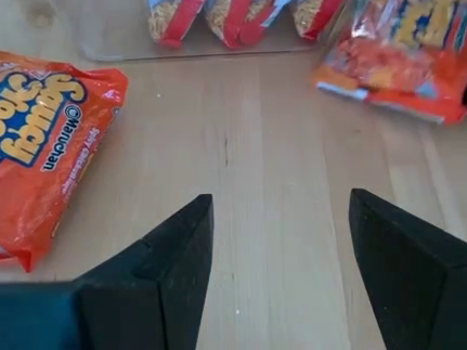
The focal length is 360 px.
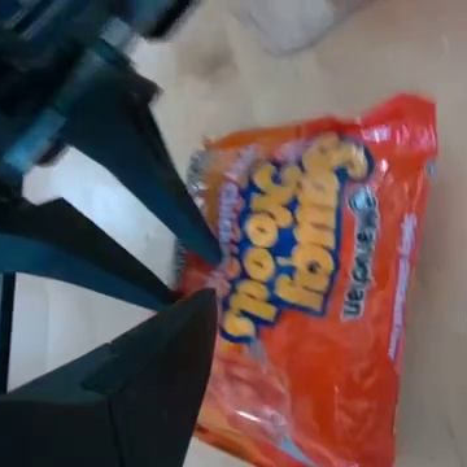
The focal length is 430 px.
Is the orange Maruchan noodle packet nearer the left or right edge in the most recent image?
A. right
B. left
A
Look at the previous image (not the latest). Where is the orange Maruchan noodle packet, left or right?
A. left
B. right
A
